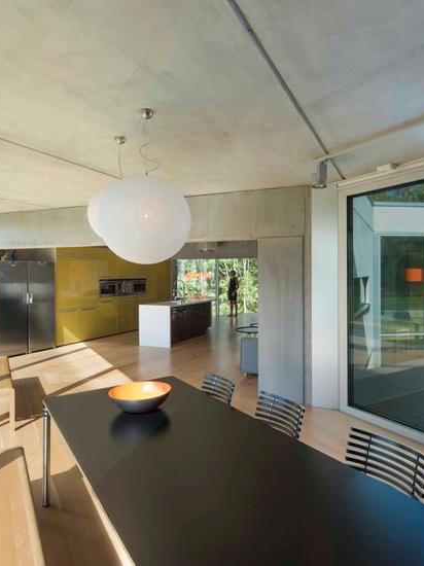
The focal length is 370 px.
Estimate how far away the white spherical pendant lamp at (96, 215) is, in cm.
215.8
